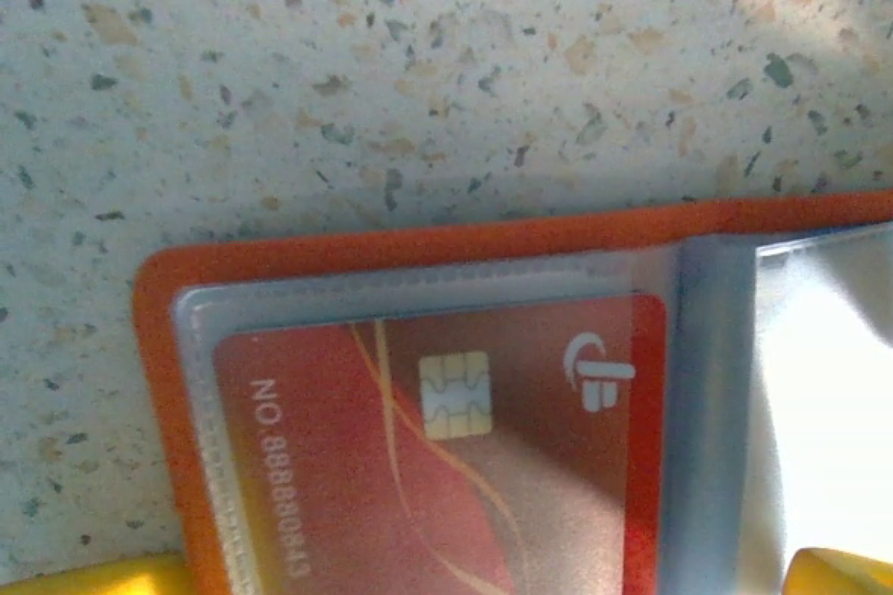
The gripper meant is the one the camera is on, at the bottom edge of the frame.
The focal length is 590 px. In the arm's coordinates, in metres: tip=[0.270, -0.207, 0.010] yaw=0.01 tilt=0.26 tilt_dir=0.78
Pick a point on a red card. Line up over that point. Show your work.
Red card: pixel (439, 498)
Going straight down, the gripper lands at: (492, 577)
Gap right in the picture ≈ -0.009 m
Gap up in the picture ≈ 0.020 m
Picture right, in the arm's axes = (cos(yaw), sin(yaw)) = (cos(0.01), sin(0.01)) = (1.000, 0.010)
Picture up, in the arm's axes = (-sin(yaw), cos(yaw)) = (-0.010, 1.000)
Move = gap right × picture right + gap up × picture up = -0.009 × (1.000, 0.010) + 0.020 × (-0.010, 1.000) = (-0.009, 0.020) m
New position = tip + move = (0.270, -0.207) + (-0.009, 0.020) = (0.261, -0.187) m
Distance to move = √((-0.009)² + 0.020²) = 0.022 m
Already lined up (within 0.02 m)? 0.022 ≥ 0.02, so no
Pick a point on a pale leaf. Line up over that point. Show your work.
Pale leaf: pixel (848, 392)
Going straight down, the gripper lands at: (492, 577)
Gap right in the picture ≈ 0.052 m
Gap up in the picture ≈ 0.030 m
Picture right, in the arm's axes = (cos(yaw), sin(yaw)) = (cos(0.01), sin(0.01)) = (1.000, 0.010)
Picture up, in the arm's axes = (-sin(yaw), cos(yaw)) = (-0.010, 1.000)
Move = gap right × picture right + gap up × picture up = 0.052 × (1.000, 0.010) + 0.030 × (-0.010, 1.000) = (0.052, 0.031) m
New position = tip + move = (0.270, -0.207) + (0.052, 0.031) = (0.322, -0.176) m
Distance to move = √(0.052² + 0.031²) = 0.061 m
Already lined up (within 0.02 m)? 0.061 ≥ 0.02, so no
